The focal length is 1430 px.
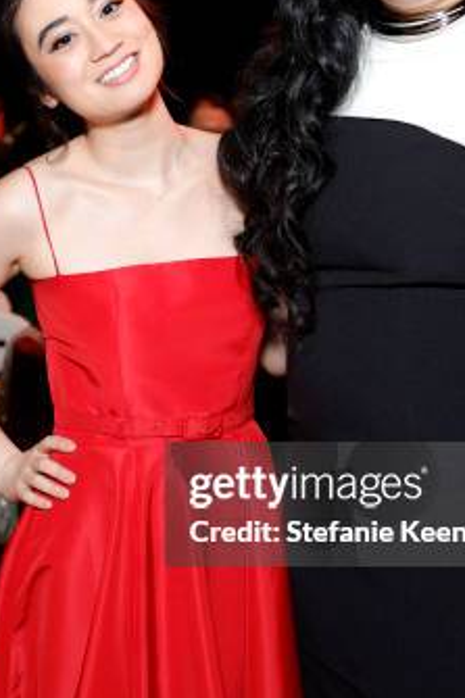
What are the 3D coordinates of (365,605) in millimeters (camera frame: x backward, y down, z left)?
(-1837, 326, -170)

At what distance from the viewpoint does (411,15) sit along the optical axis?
1684mm

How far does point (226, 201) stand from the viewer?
195 cm

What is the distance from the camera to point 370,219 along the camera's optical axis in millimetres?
1699

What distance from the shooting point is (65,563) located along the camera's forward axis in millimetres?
1905

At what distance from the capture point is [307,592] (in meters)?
1.90

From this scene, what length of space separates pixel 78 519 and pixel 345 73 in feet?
2.24

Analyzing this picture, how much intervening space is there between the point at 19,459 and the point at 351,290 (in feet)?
1.83

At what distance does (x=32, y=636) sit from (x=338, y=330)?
1.97 feet

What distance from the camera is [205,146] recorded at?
6.62 ft

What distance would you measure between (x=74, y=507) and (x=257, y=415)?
1.01 metres

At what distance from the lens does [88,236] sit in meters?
1.92

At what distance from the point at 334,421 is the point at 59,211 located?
0.47 m

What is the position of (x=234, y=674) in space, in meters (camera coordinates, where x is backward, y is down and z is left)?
(-1.93, 0.43, 0.00)

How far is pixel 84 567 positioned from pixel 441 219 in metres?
0.67

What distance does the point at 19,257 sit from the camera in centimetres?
195

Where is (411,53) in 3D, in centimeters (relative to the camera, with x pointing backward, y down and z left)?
(-169, -35, -21)

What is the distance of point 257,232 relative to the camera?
180 centimetres
